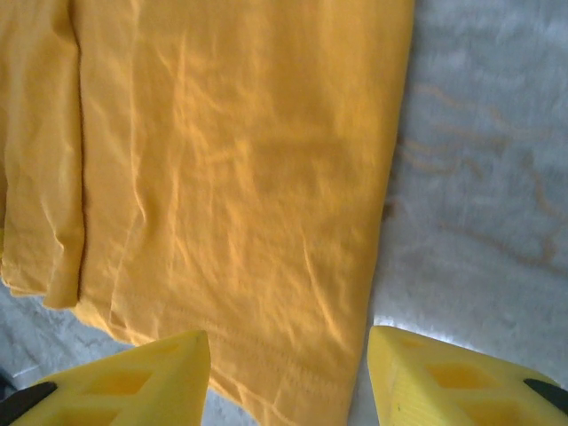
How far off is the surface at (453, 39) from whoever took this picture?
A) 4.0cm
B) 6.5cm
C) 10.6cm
C)
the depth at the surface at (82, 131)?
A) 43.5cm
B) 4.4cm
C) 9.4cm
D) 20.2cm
D)
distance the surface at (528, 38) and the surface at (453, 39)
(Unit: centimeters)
2.0cm
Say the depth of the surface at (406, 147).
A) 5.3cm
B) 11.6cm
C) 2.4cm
B)
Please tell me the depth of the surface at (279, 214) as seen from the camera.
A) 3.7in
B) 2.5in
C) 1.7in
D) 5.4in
D)
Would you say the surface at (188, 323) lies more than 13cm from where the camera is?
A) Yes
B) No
A)
